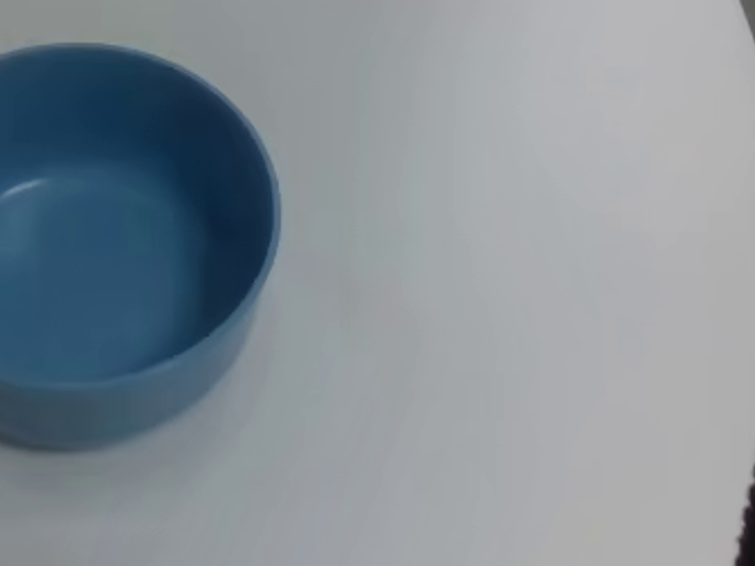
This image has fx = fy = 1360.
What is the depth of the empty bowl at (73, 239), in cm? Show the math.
True size ≈ 11.7 cm
Edges: (3, 55), (160, 423)
Size in pixels = √((160 − 3)² + (423 − 55)²) = 400 px
Distance from the camera = focal length × true size / size in pixels = 1360 × 11.7 / 400 = 39.8 cm
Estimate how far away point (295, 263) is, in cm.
43.9
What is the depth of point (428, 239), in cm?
44.8
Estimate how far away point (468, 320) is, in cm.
43.1
